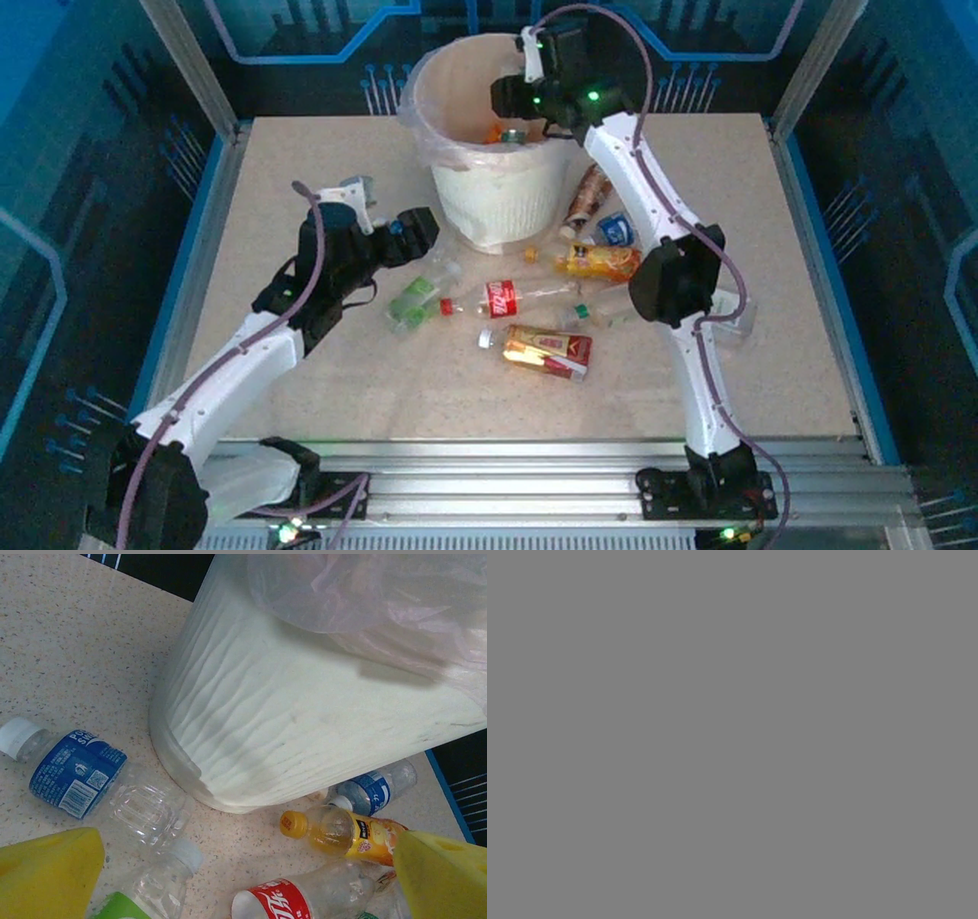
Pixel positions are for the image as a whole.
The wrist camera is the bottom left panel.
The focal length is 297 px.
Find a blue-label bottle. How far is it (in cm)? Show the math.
Pixel: (77, 771)
Opposite edges: (71, 816), (109, 744)
Size in the image = √((109 − 71)² + (816 − 744)²) = 81 px
Actual size ≈ 6.2 cm
Distance from the camera = focal length × actual size ÷ size in the image = 297 × 6.2 ÷ 81 = 22.7 cm
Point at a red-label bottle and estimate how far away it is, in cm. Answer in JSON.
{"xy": [301, 901], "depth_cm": 26.9}
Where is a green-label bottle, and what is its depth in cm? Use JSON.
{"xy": [145, 888], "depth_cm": 21.2}
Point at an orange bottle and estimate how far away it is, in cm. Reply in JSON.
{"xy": [342, 831], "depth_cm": 35.0}
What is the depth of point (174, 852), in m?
0.251
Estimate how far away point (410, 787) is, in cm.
46.5
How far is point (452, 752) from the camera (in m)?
0.733
